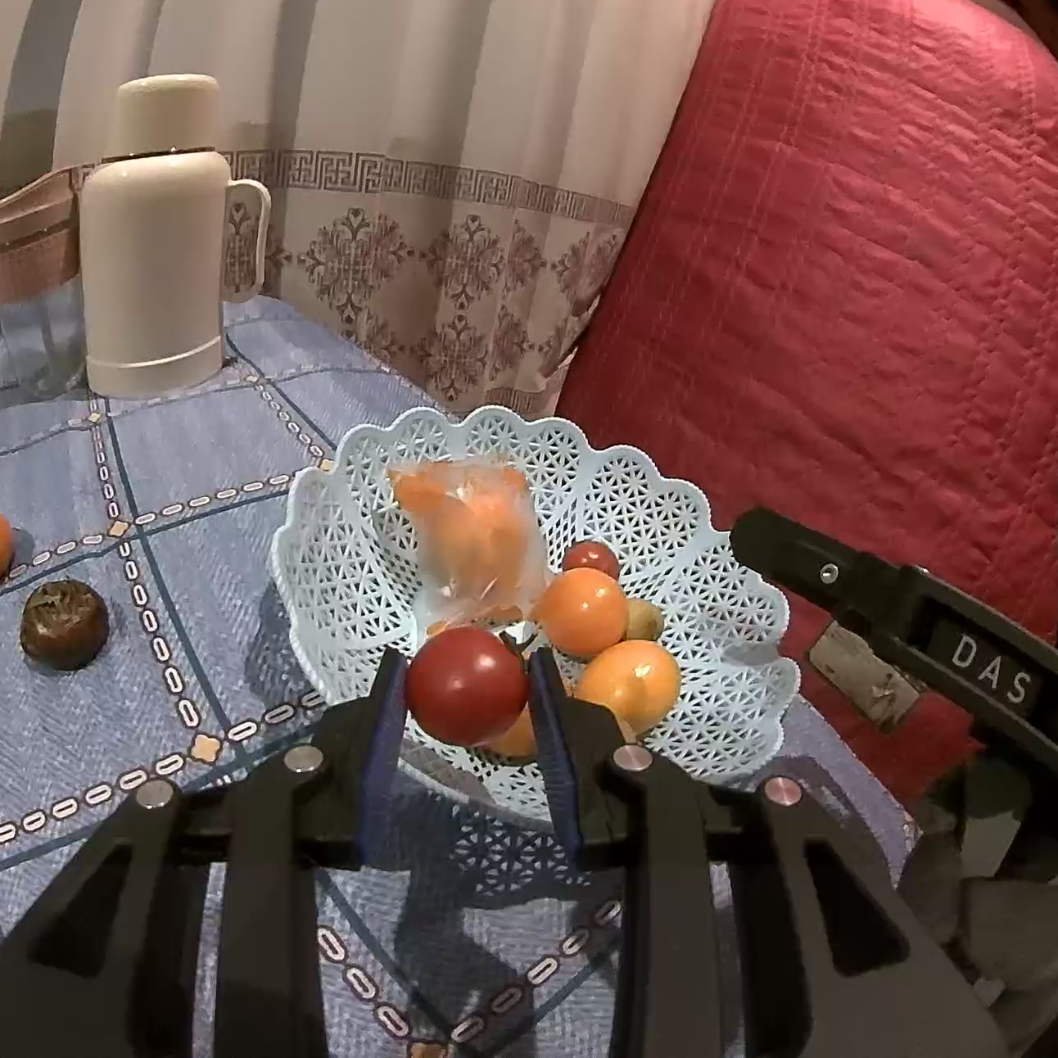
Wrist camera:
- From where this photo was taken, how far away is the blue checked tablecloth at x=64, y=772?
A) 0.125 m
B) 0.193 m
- A) 0.125 m
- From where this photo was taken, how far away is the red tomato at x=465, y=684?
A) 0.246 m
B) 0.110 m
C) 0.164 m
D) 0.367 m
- B) 0.110 m
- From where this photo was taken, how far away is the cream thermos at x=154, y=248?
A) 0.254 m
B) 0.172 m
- A) 0.254 m
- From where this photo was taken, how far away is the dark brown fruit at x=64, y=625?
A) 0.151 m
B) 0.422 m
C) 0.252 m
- A) 0.151 m
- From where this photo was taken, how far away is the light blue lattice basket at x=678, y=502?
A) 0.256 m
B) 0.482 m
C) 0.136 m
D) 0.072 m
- A) 0.256 m
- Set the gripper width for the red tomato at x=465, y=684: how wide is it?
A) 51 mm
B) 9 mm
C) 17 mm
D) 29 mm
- D) 29 mm
